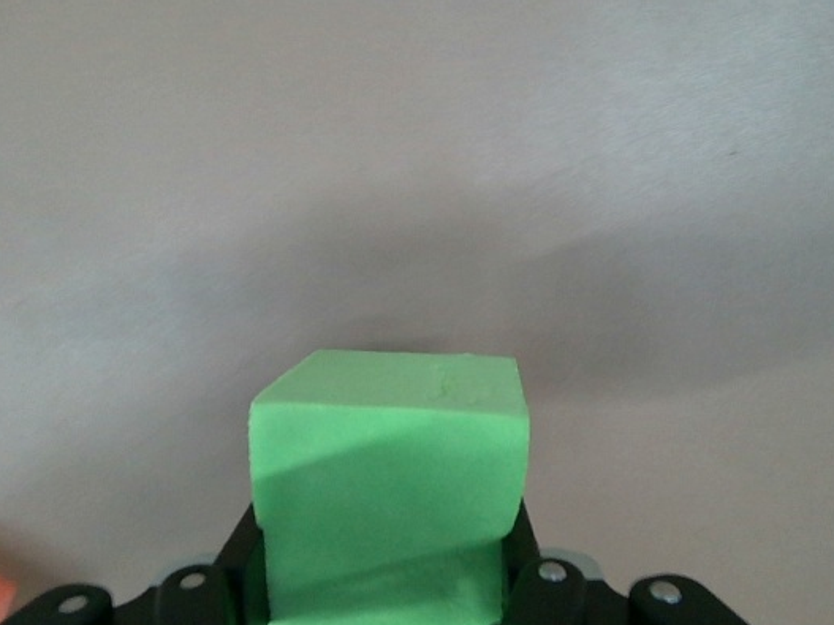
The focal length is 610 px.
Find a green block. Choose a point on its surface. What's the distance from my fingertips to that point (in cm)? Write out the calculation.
Where the fingertips would meet: at (389, 513), depth ≈ 16.4 cm
Green block: at (388, 458), depth ≈ 12.2 cm
Ahead = object depth - fingertip depth = 12.2 - 16.4 = -4.2 cm
Right of the fingertips ≈ 0.3 cm
Down from the fingertips ≈ -2.6 cm
Distance = sqrt(ahead^2 + right^2 + down^2) = sqrt((-4.2)^2 + 0.3^2 + (-2.6)^2) = 4.9 cm
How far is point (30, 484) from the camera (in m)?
0.32
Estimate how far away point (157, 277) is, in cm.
29.5
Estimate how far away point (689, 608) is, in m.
0.10
